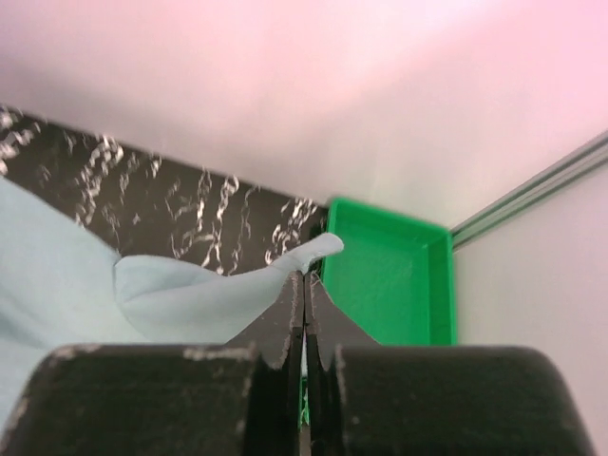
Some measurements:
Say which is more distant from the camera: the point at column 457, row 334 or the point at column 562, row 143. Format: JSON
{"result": "point at column 457, row 334"}
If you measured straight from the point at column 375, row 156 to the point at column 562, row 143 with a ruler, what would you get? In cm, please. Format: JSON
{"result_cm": 25.1}
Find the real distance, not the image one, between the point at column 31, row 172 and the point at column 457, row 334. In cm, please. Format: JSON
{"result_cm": 76.2}
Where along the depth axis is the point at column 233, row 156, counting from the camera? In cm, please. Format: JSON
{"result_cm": 63.6}
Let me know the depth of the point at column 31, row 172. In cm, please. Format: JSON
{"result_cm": 58.4}
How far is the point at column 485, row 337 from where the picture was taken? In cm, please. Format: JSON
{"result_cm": 59.3}
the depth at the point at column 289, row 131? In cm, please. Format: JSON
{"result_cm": 56.0}
